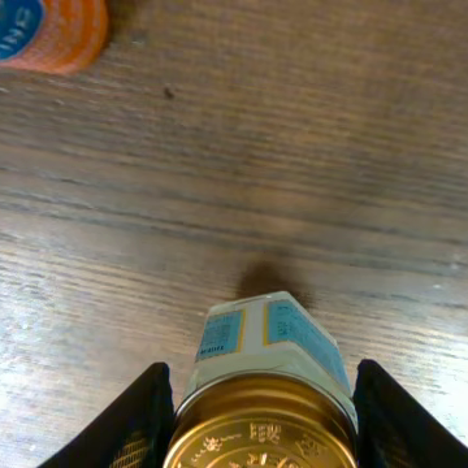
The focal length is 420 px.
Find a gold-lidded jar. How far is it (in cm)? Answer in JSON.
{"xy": [259, 420], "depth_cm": 7.2}
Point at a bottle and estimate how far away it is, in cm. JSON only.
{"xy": [30, 34], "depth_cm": 8.4}
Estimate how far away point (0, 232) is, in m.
0.129
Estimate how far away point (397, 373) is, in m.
0.141
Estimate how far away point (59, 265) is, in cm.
13.3
